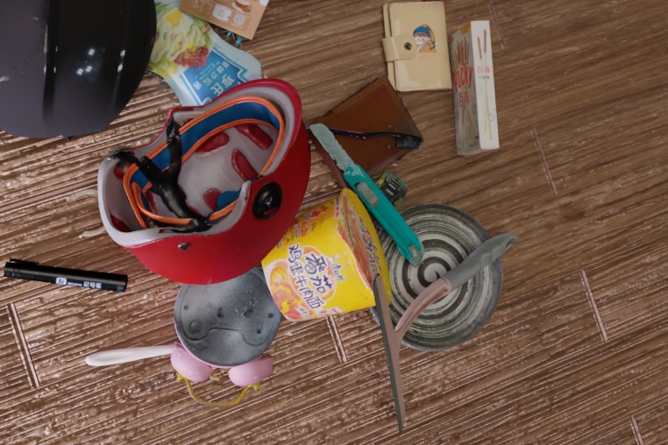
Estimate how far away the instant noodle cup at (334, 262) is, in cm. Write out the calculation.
Opposite edges: (307, 209), (342, 313)
True span ≈ 12.4 cm
Apparent span = √((342 - 307)² + (313 - 209)²) = 110 px
Focal length ≈ 800 px
Distance = focal length · true span / apparent span = 800 · 12.4 / 110 = 90.2 cm
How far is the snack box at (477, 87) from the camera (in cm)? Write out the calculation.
Opposite edges: (469, 22), (478, 153)
True span ≈ 16.3 cm
Apparent span = √((478 - 469)² + (153 - 22)²) = 131 px
Distance = focal length · true span / apparent span = 800 · 16.3 / 131 = 99.5 cm
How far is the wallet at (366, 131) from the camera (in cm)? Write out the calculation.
Opposite edges: (324, 162), (407, 108)
True span ≈ 12.1 cm
Apparent span = √((407 - 324)² + (162 - 108)²) = 99 px
Distance = focal length · true span / apparent span = 800 · 12.1 / 99 = 97.8 cm
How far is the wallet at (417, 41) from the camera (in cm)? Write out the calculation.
Opposite edges: (417, 1), (417, 91)
True span ≈ 11.4 cm
Apparent span = 91 - 1 = 90 px
Distance = focal length · true span / apparent span = 800 · 11.4 / 90 = 101.3 cm
